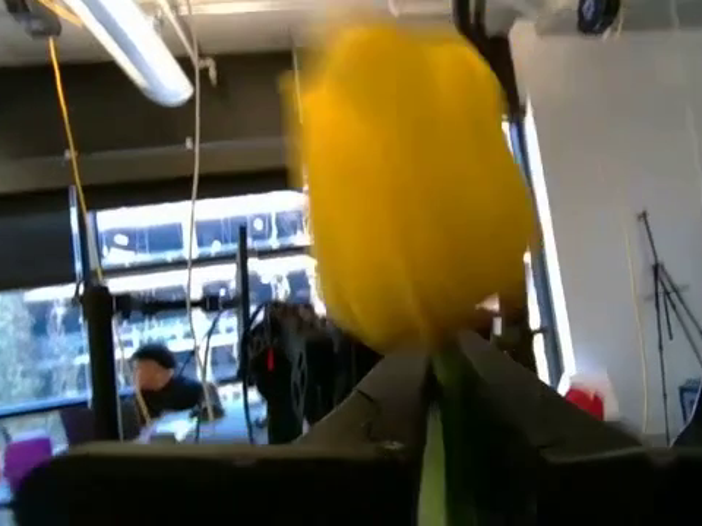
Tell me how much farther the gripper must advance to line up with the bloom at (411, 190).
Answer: 0.9 cm
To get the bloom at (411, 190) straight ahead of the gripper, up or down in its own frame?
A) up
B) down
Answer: A
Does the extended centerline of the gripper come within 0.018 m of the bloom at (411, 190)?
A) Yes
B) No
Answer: B
